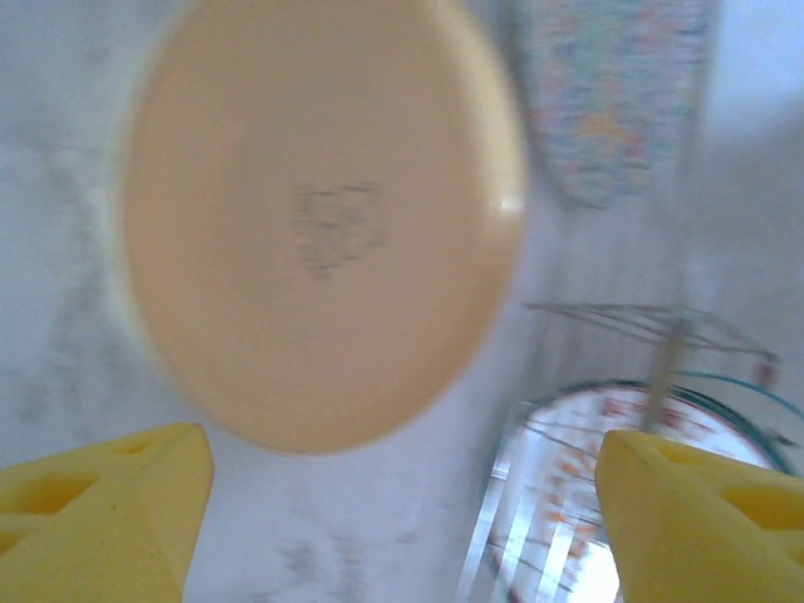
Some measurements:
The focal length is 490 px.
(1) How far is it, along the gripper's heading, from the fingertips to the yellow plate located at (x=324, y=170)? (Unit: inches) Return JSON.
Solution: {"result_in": 5.6}
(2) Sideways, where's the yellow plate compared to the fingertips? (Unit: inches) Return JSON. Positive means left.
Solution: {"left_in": 1.4}
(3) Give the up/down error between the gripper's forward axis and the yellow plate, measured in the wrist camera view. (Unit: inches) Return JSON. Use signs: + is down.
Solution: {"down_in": -0.7}
